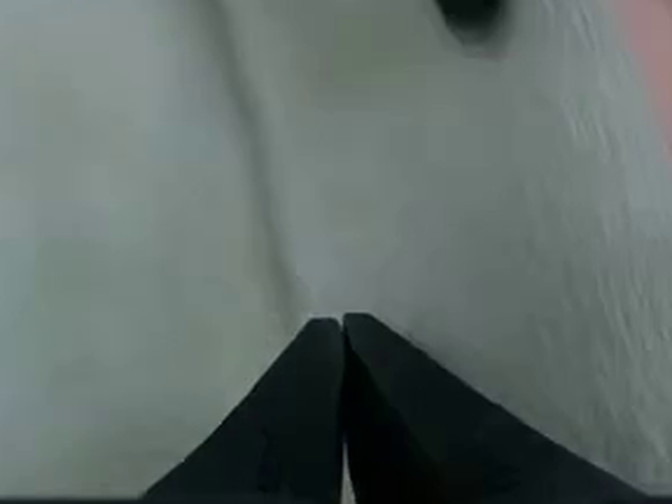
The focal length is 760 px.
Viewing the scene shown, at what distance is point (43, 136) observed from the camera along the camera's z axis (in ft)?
0.50

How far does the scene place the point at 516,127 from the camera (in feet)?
0.48

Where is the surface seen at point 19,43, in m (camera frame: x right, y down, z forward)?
(-0.071, -0.047, 0.161)

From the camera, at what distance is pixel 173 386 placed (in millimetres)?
134

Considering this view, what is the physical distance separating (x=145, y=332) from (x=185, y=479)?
8.0 cm

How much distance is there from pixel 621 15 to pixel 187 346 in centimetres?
11.6

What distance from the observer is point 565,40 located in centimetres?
15.4

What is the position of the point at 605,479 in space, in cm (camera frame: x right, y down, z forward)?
(2.2, 1.8, 6.4)

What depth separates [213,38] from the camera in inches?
6.30

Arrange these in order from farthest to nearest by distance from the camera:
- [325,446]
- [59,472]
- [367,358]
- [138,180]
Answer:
1. [138,180]
2. [59,472]
3. [367,358]
4. [325,446]

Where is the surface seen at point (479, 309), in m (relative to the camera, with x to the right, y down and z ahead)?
(0.025, 0.010, 0.136)

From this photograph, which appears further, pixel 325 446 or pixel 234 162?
pixel 234 162

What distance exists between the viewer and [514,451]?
0.223 feet

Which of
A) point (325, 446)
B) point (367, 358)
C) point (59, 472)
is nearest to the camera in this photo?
point (325, 446)

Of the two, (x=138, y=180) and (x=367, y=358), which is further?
(x=138, y=180)

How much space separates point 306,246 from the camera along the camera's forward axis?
0.14 metres

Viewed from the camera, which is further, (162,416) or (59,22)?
(59,22)

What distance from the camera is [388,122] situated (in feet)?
0.48

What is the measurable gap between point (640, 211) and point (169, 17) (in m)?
0.10

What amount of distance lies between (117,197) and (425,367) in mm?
84

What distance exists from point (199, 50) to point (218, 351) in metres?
0.07

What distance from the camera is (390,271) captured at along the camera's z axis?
0.14m

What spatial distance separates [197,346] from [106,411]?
0.065 feet
